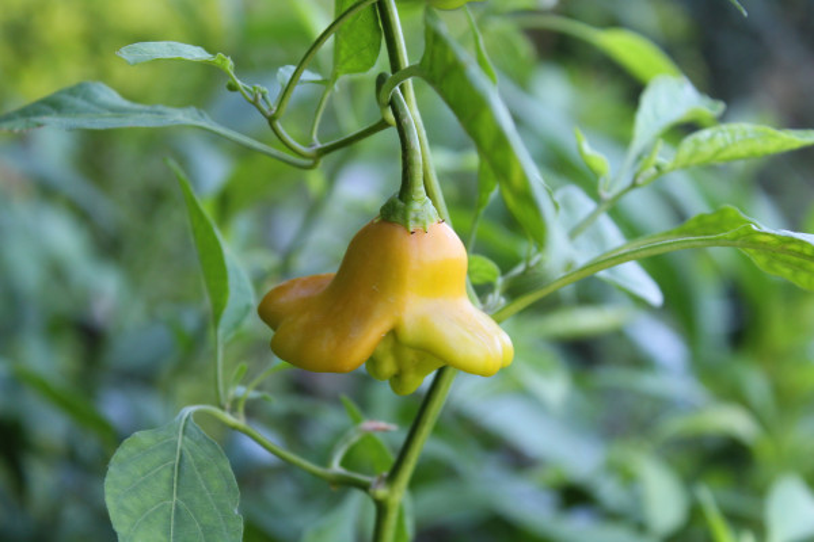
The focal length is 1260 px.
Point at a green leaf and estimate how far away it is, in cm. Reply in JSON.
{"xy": [489, 129], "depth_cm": 24.9}
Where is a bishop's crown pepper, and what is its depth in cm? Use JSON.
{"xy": [391, 297], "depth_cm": 30.1}
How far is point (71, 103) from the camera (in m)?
0.32
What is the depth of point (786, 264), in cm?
32.2
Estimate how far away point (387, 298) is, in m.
0.30
